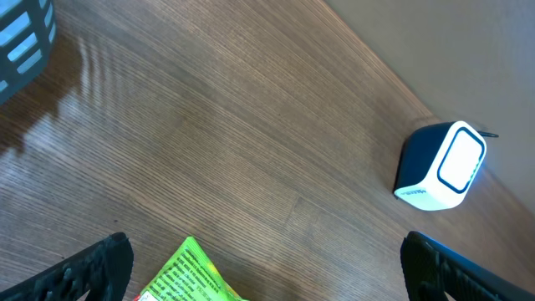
- For the fingertips to meet the pale green packet, what sideways, vertical and forward/back shift is required?
a: left 68 mm, down 128 mm, forward 88 mm b: right 68 mm, down 128 mm, forward 88 mm c: left 68 mm, up 128 mm, forward 88 mm d: right 68 mm, up 128 mm, forward 88 mm
- a
